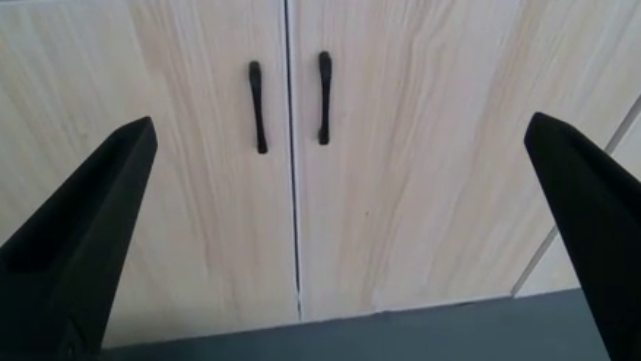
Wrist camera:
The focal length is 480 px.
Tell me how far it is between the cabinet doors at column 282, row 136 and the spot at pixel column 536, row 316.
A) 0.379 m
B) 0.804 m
B) 0.804 m

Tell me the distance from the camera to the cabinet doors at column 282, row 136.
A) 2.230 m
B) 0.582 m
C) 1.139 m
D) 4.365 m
B) 0.582 m

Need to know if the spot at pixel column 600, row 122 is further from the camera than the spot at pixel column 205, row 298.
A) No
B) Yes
A) No

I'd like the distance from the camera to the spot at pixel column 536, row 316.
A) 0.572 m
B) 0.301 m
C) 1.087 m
C) 1.087 m

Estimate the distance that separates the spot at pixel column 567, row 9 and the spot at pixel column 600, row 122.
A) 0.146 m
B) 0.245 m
B) 0.245 m

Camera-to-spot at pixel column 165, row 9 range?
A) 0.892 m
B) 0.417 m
B) 0.417 m

